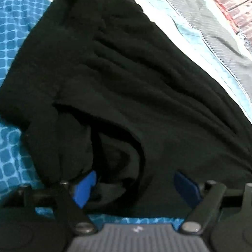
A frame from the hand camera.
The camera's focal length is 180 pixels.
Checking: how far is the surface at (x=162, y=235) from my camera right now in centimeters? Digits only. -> 5.4
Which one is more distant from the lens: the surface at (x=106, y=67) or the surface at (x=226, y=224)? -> surface at (x=106, y=67)
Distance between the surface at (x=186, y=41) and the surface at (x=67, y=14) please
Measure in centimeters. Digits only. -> 39.8
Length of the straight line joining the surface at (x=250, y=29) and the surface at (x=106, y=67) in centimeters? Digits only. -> 146.2
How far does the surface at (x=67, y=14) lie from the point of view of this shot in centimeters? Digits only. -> 20.7
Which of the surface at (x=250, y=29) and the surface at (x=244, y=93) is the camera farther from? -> surface at (x=250, y=29)
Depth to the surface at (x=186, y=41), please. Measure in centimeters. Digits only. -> 48.7
